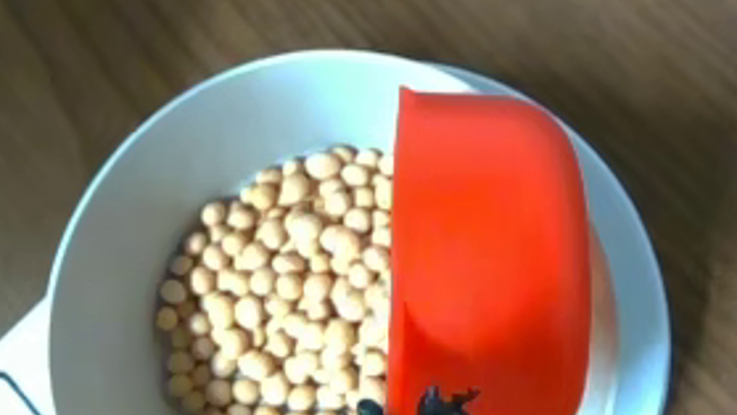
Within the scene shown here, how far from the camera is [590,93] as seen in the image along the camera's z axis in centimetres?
26.5

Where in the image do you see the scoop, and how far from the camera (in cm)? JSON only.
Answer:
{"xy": [487, 263], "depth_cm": 12.7}

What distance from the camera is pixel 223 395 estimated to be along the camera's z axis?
215 millimetres

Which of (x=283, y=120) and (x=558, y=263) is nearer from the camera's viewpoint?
(x=558, y=263)

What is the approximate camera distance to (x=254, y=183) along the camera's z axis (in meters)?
0.223

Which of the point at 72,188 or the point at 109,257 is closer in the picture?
the point at 109,257

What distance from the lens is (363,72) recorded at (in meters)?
0.190

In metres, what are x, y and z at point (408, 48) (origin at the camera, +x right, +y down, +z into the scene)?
(0.013, -0.051, 0.274)

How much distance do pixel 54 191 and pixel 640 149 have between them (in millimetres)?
186

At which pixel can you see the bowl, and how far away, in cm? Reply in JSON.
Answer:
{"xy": [93, 281], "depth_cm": 19.5}

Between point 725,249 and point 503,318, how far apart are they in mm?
155

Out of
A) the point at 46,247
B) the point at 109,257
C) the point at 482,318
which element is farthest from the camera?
the point at 46,247

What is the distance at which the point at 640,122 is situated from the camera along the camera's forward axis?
0.262 metres

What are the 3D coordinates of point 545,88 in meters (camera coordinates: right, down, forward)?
(0.056, -0.037, 0.267)

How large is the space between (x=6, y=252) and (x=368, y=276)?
13.5 centimetres

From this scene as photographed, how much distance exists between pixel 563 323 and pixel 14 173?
0.213 metres

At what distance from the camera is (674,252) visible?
10.04 inches

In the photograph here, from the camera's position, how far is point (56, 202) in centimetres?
27.8

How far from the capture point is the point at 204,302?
218mm
